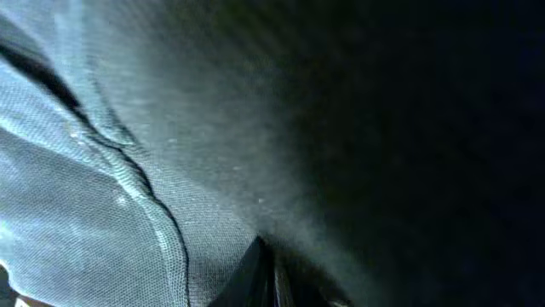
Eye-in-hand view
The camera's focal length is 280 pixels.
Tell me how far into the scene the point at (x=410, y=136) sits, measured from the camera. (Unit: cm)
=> 6.9 centimeters
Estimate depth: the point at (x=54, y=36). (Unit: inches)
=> 3.7 inches
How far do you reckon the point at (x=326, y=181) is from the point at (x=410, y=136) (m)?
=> 0.025 meters
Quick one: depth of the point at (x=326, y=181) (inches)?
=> 3.1 inches
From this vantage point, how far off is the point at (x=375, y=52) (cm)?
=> 6.5 centimeters
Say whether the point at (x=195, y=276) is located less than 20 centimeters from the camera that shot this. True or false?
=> True
